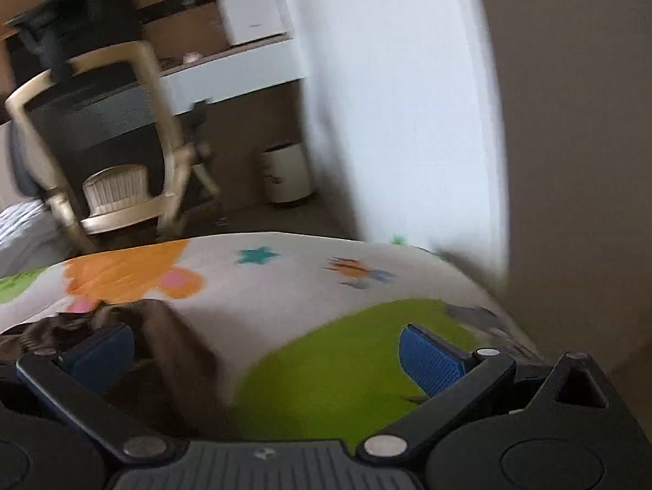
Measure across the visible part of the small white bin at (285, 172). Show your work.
True size ≈ 29.0 cm
Edges: (280, 144), (292, 205)
Size in pixels = √((292 - 280)² + (205 - 144)²) = 62 px
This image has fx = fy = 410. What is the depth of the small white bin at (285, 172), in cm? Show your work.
Depth = focal length × true size / size in pixels = 410 × 29.0 / 62 = 191.8 cm
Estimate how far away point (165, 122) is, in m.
1.084
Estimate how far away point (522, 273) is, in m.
0.476
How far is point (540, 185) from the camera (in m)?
0.433
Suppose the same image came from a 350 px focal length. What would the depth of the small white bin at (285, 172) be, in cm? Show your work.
Depth = focal length × true size / size in pixels = 350 × 29.0 / 62 = 163.7 cm
